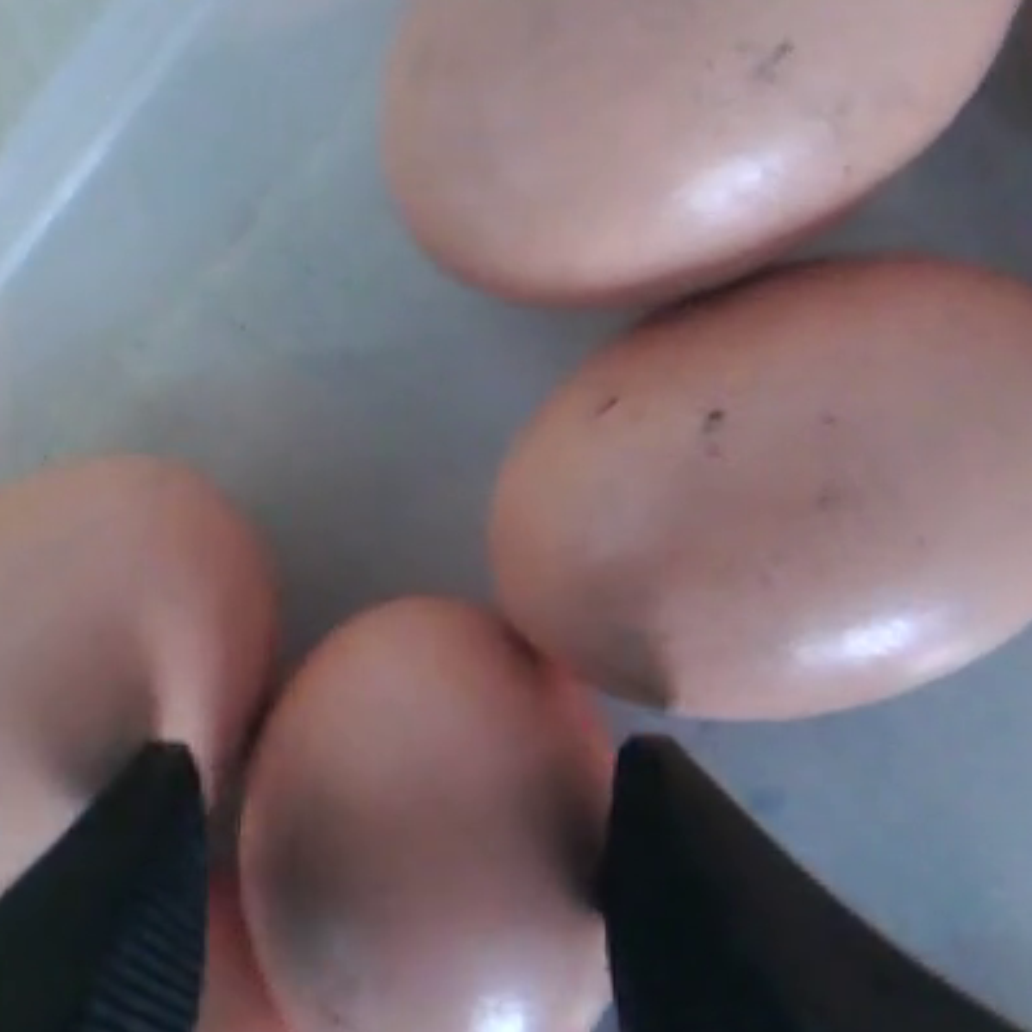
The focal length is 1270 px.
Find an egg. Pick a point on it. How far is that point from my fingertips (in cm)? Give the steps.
Where the fingertips would meet: pixel (406, 831), depth ≈ 12.0 cm
Egg: pixel (816, 487), depth ≈ 10.4 cm
Ahead = object depth - fingertip depth = 10.4 - 12.0 = -1.6 cm
Right of the fingertips ≈ 3.3 cm
Down from the fingertips ≈ -3.2 cm
Distance = √(ahead² + right² + down²) = √((-1.6)² + 3.3² + (-3.2)²) = 4.9 cm
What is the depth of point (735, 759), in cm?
16.0
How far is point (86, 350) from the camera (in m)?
0.160
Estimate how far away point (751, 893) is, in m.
0.090
